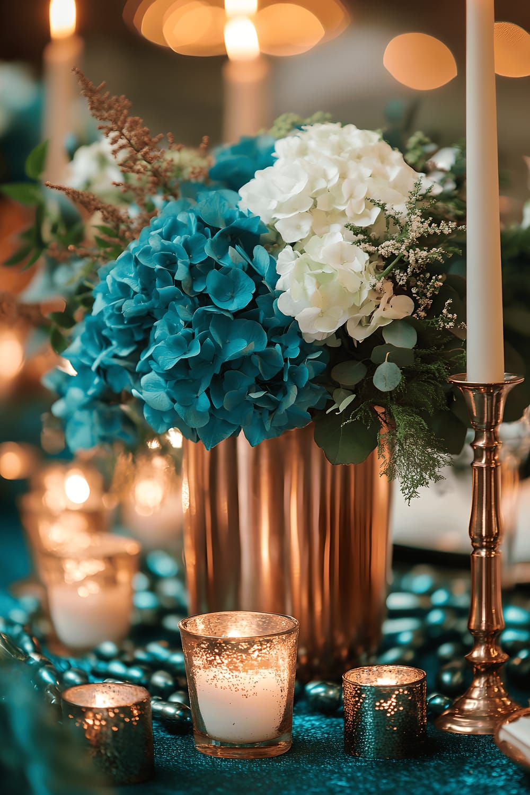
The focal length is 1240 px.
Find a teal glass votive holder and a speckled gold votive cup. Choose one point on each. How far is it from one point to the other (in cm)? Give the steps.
Teal glass votive holder: pixel (385, 712), depth: about 69.1 cm
Speckled gold votive cup: pixel (114, 728), depth: about 65.6 cm
Difference in the image plane: about 14.7 cm
Depth difference = 69.1 - 65.6 = 3.5 cm
Distance = sqrt(difference in the image plane^2 + depth difference^2) = sqrt(14.7^2 + 3.5^2) = 15.1 cm
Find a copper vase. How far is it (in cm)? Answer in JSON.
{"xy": [291, 542], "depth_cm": 80.9}
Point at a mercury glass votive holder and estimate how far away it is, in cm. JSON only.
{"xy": [241, 682], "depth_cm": 69.8}
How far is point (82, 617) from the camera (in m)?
0.938
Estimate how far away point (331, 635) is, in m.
0.817
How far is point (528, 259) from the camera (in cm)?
87.9
